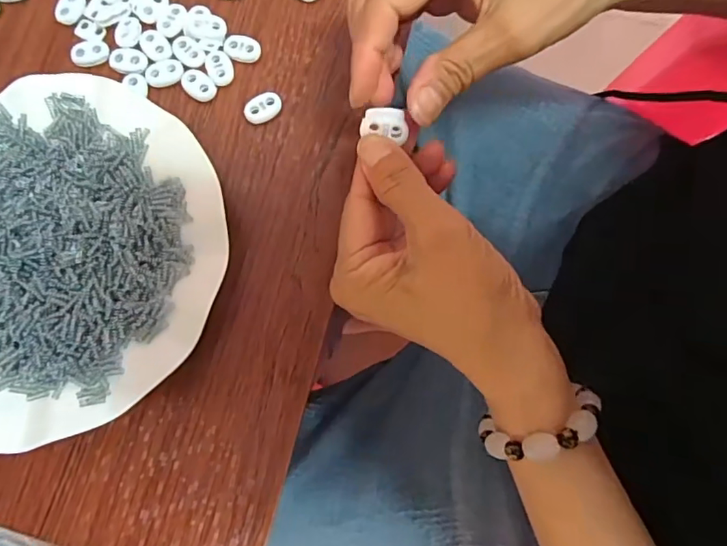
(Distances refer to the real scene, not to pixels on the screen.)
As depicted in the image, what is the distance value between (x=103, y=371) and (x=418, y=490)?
0.785ft

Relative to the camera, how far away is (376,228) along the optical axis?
235mm

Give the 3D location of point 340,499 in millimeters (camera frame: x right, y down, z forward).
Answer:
(-17, 161, 383)

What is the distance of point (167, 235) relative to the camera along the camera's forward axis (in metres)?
0.265

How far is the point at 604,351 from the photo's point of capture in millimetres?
394

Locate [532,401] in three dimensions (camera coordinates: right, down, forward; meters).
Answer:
(0.069, 0.052, 0.220)

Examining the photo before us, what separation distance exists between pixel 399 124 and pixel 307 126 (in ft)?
0.252

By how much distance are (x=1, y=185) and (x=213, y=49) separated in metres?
0.140

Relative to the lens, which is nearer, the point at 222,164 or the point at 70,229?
the point at 70,229

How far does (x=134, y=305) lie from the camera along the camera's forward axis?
0.848 feet

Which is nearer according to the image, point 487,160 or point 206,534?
point 206,534

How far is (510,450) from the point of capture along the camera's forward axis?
0.219 meters

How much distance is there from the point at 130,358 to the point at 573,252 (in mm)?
329

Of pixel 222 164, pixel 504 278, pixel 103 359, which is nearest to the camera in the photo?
pixel 504 278

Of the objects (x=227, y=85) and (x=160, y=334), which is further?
(x=227, y=85)

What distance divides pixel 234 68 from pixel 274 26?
0.038m

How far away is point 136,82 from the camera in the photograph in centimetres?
29.1

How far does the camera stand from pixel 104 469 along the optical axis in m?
0.263

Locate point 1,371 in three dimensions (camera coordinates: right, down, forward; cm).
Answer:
(-17.8, 4.8, 24.7)

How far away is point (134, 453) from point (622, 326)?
0.339 meters

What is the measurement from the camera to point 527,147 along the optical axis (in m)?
0.435

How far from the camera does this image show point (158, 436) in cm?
26.7

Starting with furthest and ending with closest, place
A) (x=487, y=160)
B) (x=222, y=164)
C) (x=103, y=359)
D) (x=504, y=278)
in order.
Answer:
(x=487, y=160) > (x=222, y=164) > (x=103, y=359) > (x=504, y=278)
